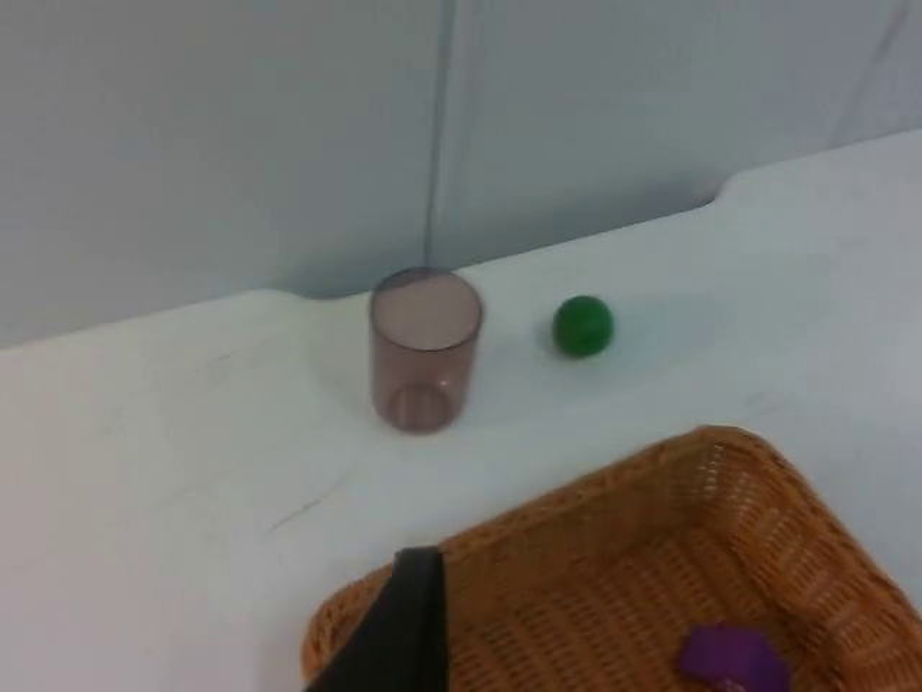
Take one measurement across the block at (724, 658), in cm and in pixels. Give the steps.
Actual span ≈ 5.5 cm
Edges: (679, 658), (782, 658)
Apparent span = 782 - 679 = 103 px
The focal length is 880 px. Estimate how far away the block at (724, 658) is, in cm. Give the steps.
Depth = focal length * actual span / apparent span = 880 * 5.5 / 103 = 47.0 cm
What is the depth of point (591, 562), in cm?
53.4
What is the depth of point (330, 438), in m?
0.596
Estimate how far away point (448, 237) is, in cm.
73.6
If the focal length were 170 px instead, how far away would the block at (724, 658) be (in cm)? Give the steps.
Depth = focal length * actual span / apparent span = 170 * 5.5 / 103 = 9.1 cm
